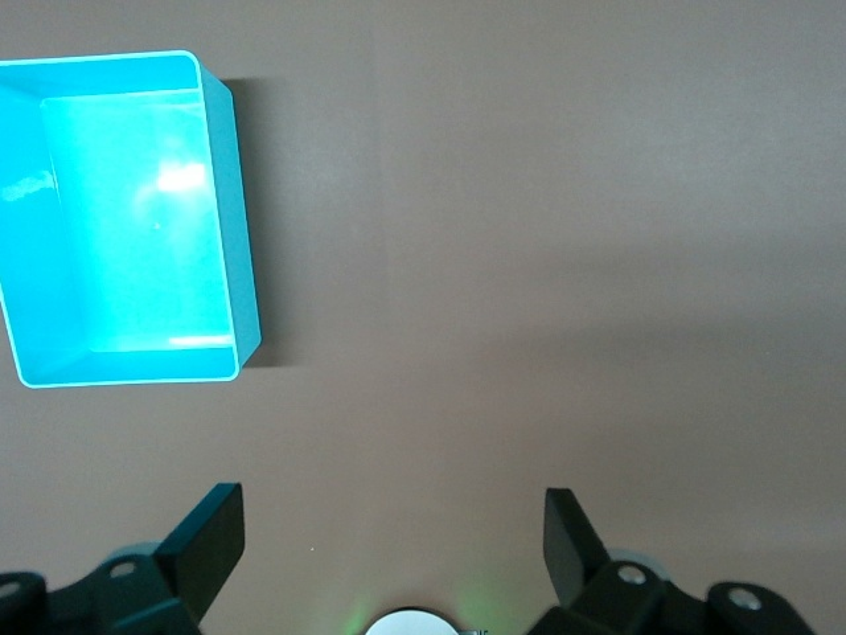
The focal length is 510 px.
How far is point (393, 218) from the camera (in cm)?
59.3
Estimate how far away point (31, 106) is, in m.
0.560
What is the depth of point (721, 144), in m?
0.568
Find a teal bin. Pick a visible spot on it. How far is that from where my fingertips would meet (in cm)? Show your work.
Where the fingertips would meet: pixel (395, 517), depth: about 16.4 cm
Teal bin: pixel (127, 287), depth: about 61.8 cm
Ahead = object depth - fingertip depth = 61.8 - 16.4 = 45.4 cm
Right of the fingertips: about -35.4 cm
Down from the fingertips: about -10.5 cm
Straight-line distance = sqrt(ahead^2 + right^2 + down^2) = sqrt(45.4^2 + (-35.4)^2 + (-10.5)^2) = 58.5 cm
